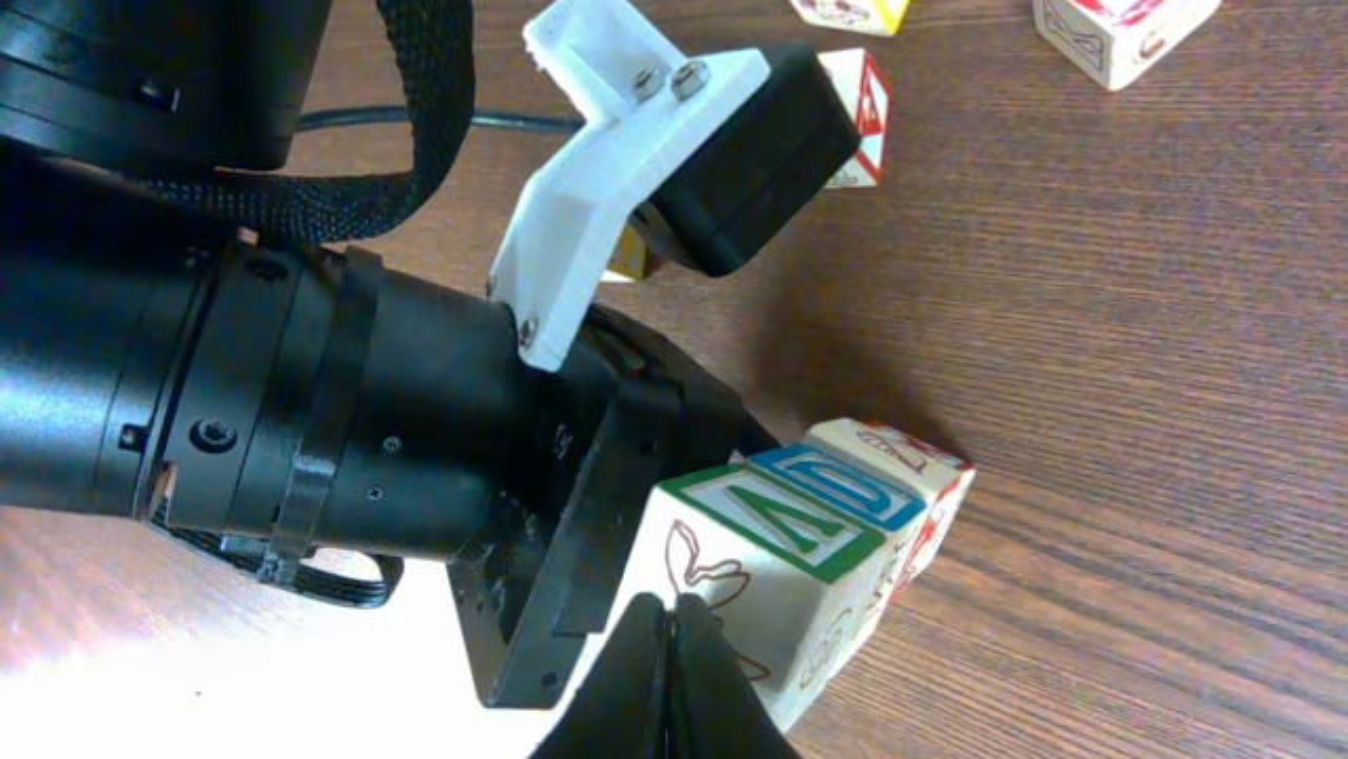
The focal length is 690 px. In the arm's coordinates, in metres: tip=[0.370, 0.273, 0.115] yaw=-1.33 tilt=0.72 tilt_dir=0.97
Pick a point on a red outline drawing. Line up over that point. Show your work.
Red outline drawing: pixel (727, 576)
Going straight down, the gripper lands at: (880, 529)
Offset right in the image: about 0.006 m (measured in the arm's xy plane; from this camera angle, the point appears left of the landing spot)
Offset up in the image: about 0.007 m (measured in the arm's xy plane; from this camera angle, the point appears below the landing spot)
Image right, in the arm's axes = (cos(yaw), sin(yaw)) = (cos(-1.33), sin(-1.33)) = (0.238, -0.971)
Image up, in the arm's axes = (-sin(yaw), cos(yaw)) = (0.971, 0.238)
Move = offset right * image right + offset up * image up = 0.006 * (0.238, -0.971) + 0.007 * (0.971, 0.238) = (0.008, -0.004) m
Goal = tip + move = (0.370, 0.273) + (0.008, -0.004) = (0.378, 0.269) m
Distance to move = sqrt(0.008^2 + (-0.004)^2) = 0.009 m
Lined up before the move (within 0.02 m)? 0.009 < 0.02, so yes
